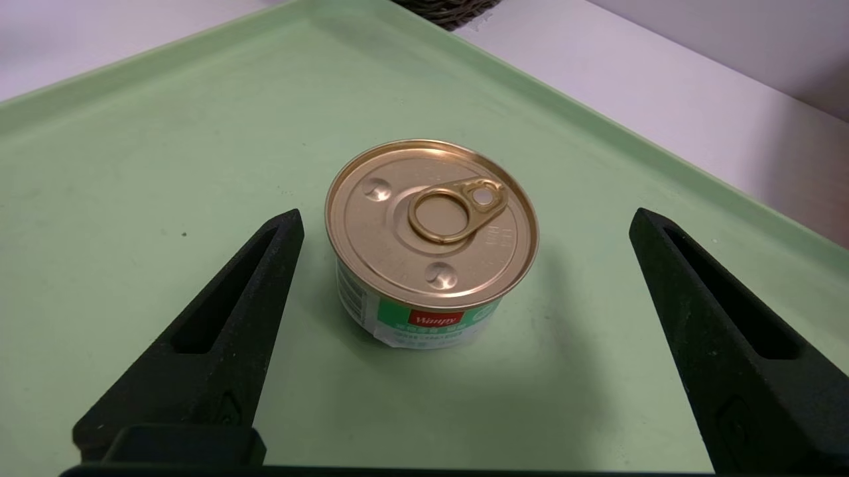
Operator: What width must the gripper clear to close on the small squat round tin can?
A: 11 cm B: 6 cm
Robot: B: 6 cm
Operator: closer one? the green tray / the small squat round tin can
A: the small squat round tin can B: the green tray
Robot: A: the small squat round tin can
